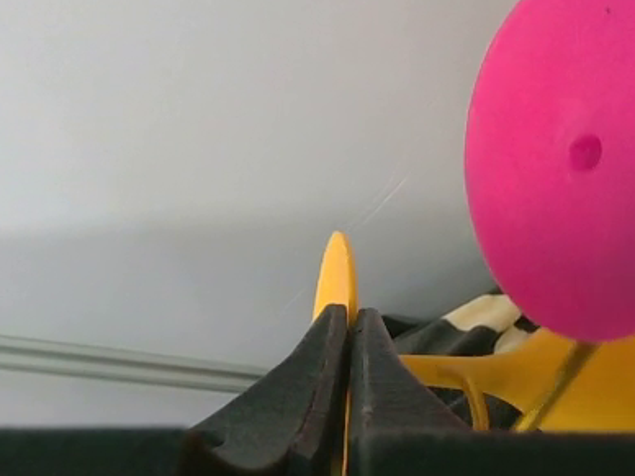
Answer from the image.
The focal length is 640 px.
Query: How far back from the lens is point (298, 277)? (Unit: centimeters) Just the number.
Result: 58.3
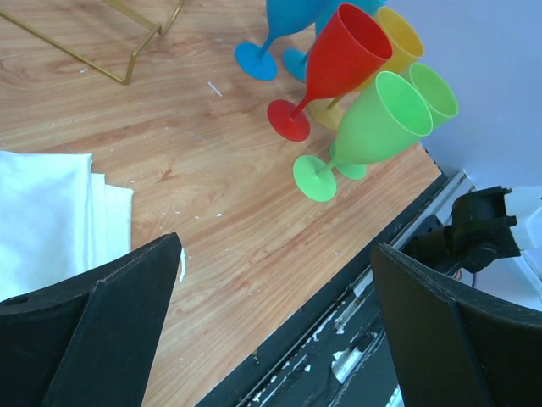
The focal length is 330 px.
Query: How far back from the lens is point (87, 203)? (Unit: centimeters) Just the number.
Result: 28.4
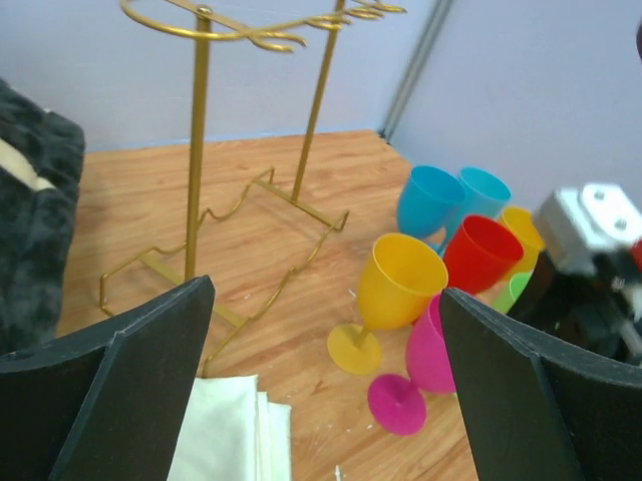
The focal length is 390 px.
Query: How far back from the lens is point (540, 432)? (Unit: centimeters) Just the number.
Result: 7.9
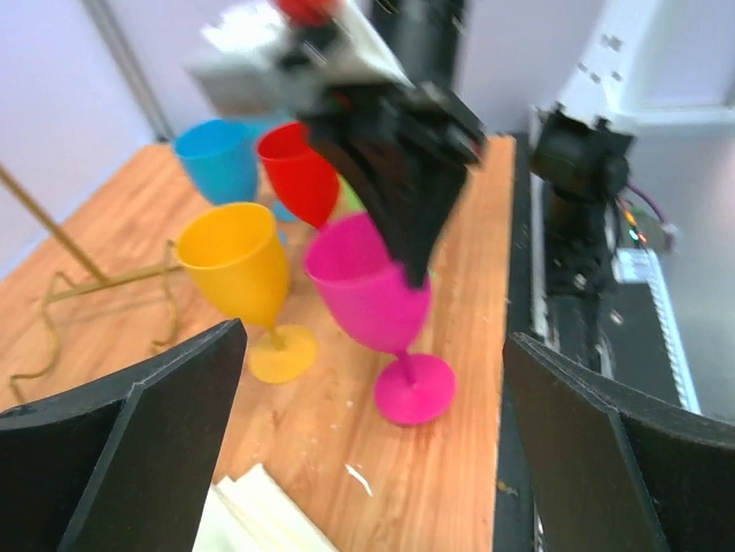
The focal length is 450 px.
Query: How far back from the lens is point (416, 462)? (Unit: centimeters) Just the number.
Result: 37.7
